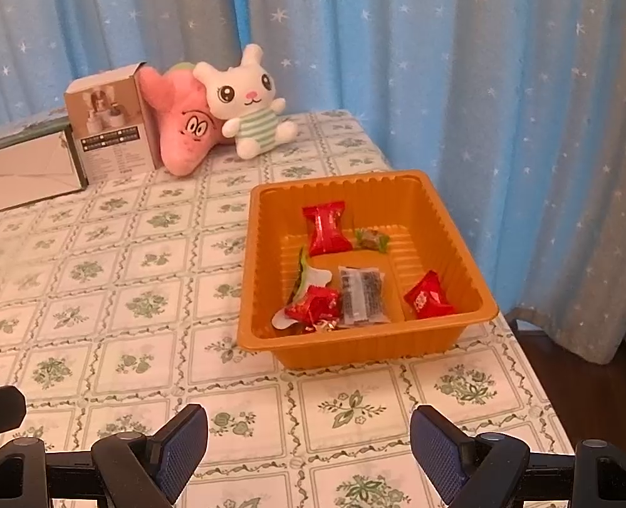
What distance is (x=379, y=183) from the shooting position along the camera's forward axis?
1.893ft

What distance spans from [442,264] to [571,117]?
77.6 cm

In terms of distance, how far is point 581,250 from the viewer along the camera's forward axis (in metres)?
1.159

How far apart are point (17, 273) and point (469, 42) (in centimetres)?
94.2

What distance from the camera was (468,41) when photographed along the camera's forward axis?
34.93 inches

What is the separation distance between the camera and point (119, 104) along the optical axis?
73.5cm

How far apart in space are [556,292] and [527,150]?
1.599 ft

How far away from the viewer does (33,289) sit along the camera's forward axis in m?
0.560

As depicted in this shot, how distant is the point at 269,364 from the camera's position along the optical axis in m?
0.430

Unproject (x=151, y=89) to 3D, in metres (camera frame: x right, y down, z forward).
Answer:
(-0.274, -0.289, 0.747)

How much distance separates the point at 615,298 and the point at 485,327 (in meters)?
0.965

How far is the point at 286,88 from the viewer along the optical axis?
3.142 feet

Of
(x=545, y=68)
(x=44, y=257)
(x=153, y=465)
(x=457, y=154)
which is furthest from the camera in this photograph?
(x=457, y=154)

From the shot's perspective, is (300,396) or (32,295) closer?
(300,396)

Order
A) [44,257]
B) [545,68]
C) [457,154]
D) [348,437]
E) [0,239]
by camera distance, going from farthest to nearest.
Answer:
1. [457,154]
2. [545,68]
3. [0,239]
4. [44,257]
5. [348,437]

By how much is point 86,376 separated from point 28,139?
1.691 feet

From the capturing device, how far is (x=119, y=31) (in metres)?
0.935

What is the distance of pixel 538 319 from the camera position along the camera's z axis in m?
1.358

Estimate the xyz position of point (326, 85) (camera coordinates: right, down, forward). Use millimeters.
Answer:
(28, -360, 961)

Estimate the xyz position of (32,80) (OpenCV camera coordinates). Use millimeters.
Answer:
(-708, -463, 994)

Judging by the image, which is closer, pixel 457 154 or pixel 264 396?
pixel 264 396

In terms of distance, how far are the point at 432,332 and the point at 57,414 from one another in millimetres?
363

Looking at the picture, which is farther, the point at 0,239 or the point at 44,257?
the point at 0,239
